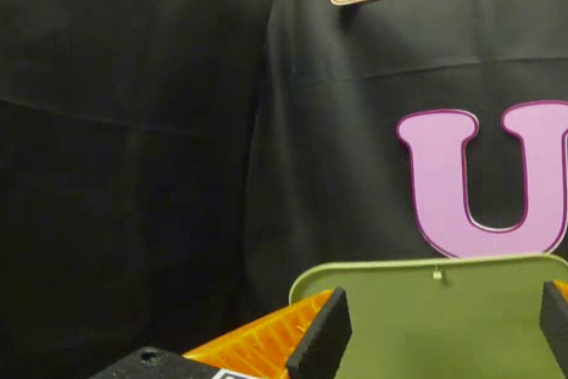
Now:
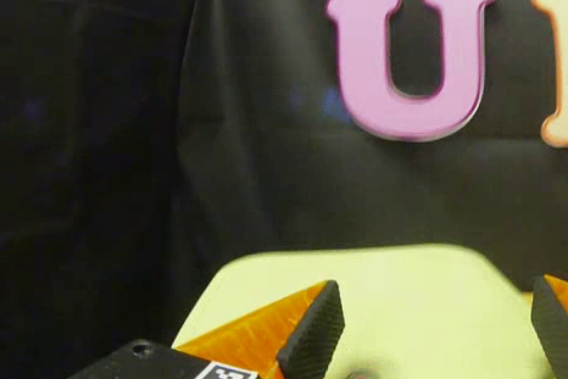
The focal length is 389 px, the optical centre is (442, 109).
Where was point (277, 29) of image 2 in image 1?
[345, 149]
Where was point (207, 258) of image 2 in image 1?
hidden
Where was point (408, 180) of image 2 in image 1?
hidden
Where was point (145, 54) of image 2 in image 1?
[204, 173]
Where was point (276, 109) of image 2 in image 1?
[348, 230]
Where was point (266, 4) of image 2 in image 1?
[331, 120]
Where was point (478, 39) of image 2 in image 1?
[563, 170]
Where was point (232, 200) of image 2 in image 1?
hidden
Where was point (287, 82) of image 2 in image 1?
[359, 204]
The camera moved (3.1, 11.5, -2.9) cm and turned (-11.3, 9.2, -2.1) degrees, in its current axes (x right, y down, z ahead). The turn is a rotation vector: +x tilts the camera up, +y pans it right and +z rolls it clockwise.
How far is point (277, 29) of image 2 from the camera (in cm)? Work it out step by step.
Match in image 1: (345, 149)
Lens distortion: too large to triangulate
Depth: about 69.7 cm
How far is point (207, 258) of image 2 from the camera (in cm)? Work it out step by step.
Match in image 1: hidden, so can't triangulate
Depth: about 70.2 cm
